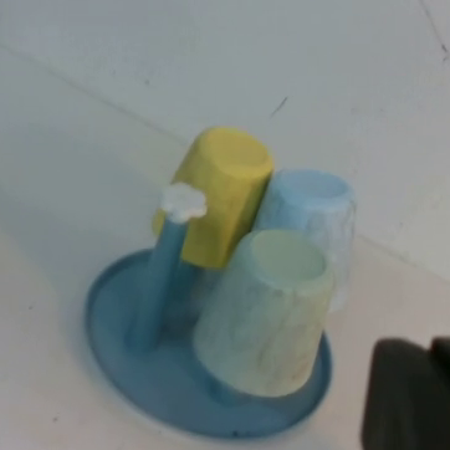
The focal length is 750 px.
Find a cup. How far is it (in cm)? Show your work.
Location: (259, 327)
Edges: (239, 391), (292, 233)
Apparent size = sqrt((292 - 239)**2 + (391 - 233)**2) = 167 px
Actual size ~ 10.1 cm
Depth = focal length * actual size / apparent size = 750 * 10.1 / 167 = 45.4 cm
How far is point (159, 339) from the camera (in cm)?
53.9
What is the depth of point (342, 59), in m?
0.636
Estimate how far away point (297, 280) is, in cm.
41.8
